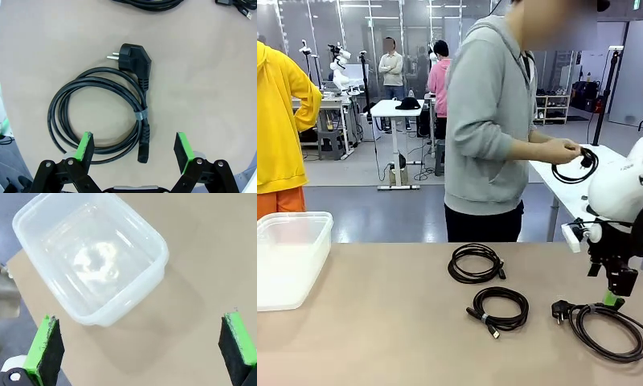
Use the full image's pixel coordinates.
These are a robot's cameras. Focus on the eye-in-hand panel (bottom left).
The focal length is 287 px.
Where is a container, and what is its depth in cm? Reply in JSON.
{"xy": [155, 238], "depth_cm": 50.5}
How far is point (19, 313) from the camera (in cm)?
167.0
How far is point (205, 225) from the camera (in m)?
0.630
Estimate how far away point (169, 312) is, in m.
0.549
